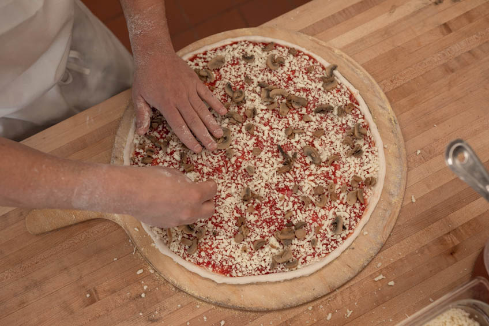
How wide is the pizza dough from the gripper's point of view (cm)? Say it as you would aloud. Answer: forty centimetres
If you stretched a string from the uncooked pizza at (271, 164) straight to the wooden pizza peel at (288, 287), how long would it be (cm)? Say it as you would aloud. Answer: twenty centimetres
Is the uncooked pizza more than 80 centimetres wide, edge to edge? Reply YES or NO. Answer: NO
